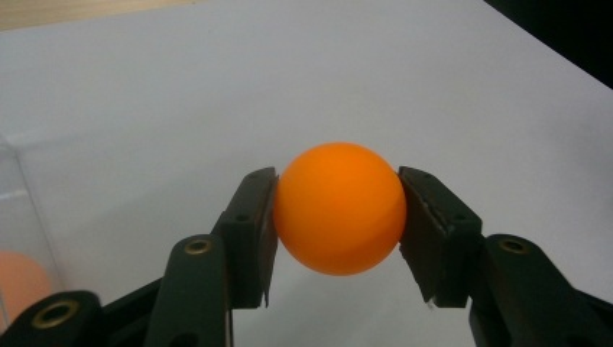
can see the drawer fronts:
no
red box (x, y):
no red box in view
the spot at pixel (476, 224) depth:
2.7 inches
